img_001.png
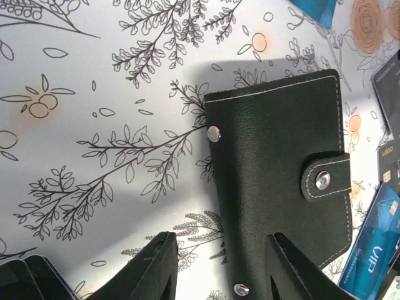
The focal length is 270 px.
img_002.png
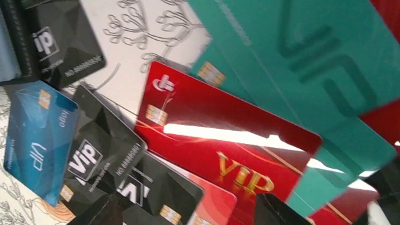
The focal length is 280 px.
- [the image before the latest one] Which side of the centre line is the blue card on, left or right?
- right
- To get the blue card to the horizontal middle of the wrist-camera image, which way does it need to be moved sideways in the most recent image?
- right
